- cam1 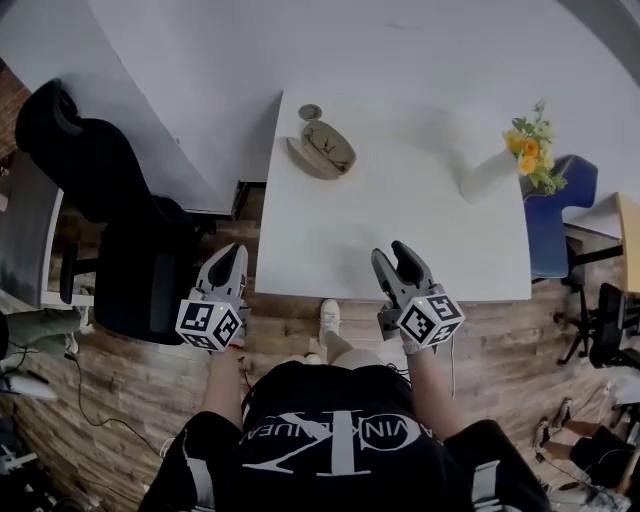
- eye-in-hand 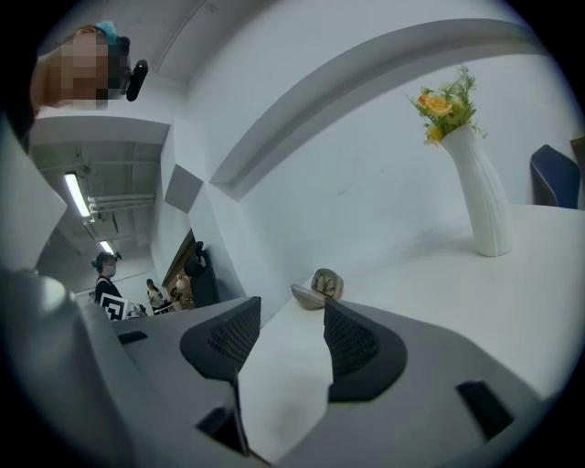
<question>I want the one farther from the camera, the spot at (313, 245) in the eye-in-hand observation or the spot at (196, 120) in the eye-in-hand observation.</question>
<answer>spot at (196, 120) in the eye-in-hand observation</answer>
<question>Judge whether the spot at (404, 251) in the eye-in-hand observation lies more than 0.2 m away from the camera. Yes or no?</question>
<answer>yes</answer>
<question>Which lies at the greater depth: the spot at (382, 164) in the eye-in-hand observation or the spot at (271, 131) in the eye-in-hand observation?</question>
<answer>spot at (271, 131) in the eye-in-hand observation</answer>
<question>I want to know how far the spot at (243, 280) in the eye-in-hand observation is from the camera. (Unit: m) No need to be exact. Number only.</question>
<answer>0.69</answer>
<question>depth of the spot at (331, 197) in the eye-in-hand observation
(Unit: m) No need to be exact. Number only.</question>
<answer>0.57</answer>
